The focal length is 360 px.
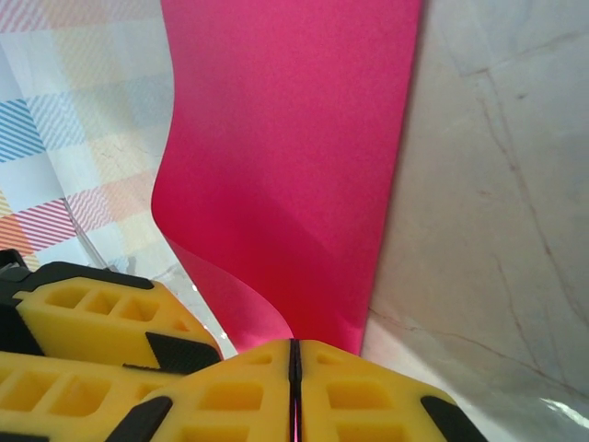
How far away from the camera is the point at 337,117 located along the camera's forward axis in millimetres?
77

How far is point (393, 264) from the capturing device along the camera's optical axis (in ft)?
0.272

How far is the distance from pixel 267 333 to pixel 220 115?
0.238ft

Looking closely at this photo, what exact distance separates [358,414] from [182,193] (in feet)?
0.337

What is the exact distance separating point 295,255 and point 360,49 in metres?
0.060

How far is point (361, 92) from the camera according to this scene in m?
0.070

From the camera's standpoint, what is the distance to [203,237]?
0.439 feet

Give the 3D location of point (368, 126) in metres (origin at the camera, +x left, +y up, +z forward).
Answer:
(-0.016, 0.019, 0.072)

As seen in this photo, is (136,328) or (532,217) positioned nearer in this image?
(532,217)

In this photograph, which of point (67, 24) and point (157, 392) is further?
point (67, 24)

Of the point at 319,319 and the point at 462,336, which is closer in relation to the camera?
the point at 462,336

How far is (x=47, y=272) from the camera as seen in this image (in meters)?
0.125

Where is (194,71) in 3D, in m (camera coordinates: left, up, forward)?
(0.030, 0.048, 0.114)

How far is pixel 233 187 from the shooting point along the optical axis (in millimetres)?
118

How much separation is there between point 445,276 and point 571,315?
0.069ft

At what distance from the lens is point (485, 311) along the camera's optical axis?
6.9cm

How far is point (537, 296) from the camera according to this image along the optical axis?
60 millimetres
